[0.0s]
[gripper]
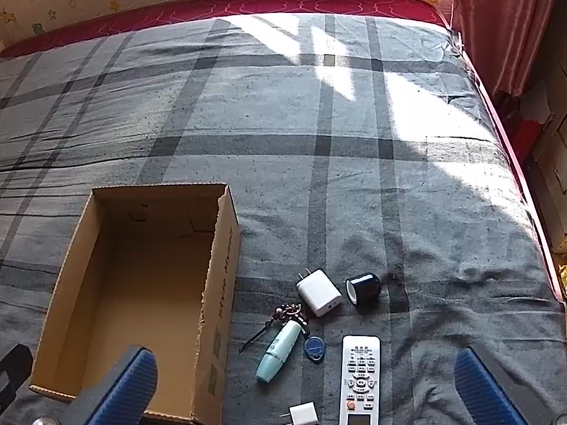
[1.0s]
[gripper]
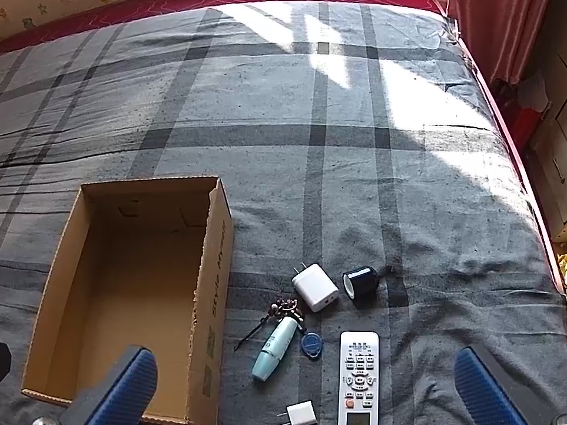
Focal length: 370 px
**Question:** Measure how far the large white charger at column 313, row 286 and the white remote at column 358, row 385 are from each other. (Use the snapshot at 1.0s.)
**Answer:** 140 mm

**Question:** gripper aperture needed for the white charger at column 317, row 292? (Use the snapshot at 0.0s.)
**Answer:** 47 mm

